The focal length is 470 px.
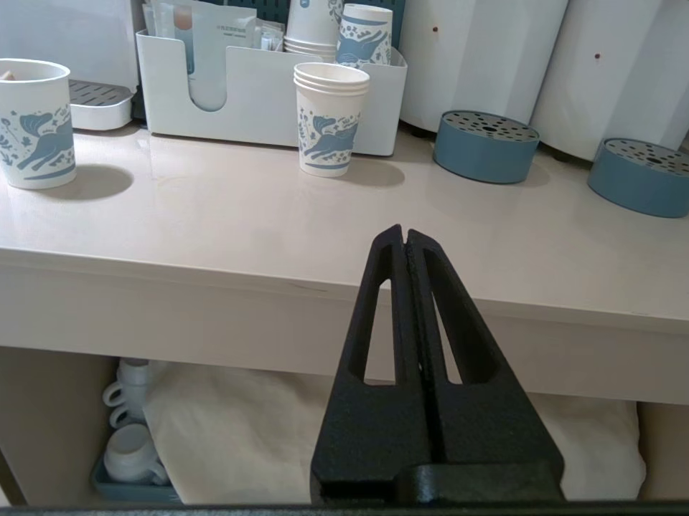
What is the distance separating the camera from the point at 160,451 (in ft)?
2.033

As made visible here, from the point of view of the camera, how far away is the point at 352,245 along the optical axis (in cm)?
38.3

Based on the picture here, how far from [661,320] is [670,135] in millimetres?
351

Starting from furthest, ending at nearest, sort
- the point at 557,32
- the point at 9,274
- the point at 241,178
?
the point at 557,32, the point at 241,178, the point at 9,274

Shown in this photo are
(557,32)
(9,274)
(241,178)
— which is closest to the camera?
(9,274)

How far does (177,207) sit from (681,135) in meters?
0.618

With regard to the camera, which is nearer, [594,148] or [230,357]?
[230,357]

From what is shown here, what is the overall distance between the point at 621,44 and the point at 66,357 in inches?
29.94

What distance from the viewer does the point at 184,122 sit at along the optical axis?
525mm

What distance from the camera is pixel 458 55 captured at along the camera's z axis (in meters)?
0.565

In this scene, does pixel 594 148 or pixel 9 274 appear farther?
pixel 594 148

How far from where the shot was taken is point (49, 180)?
15.90 inches

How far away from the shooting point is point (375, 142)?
54.4cm

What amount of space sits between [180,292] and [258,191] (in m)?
0.138

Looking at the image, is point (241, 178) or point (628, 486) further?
point (628, 486)

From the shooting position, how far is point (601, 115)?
57.5cm

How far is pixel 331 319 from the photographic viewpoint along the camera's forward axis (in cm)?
35.9

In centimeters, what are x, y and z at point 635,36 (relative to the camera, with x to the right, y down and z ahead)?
(33.6, -25.6, 52.2)

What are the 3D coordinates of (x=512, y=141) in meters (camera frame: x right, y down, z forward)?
(0.187, -0.129, 0.510)

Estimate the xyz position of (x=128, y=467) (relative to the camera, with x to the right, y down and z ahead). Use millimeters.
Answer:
(-299, 292, 657)

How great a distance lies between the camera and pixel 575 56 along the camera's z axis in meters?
0.575

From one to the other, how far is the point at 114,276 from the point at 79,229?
0.170 feet

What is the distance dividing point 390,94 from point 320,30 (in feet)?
0.363
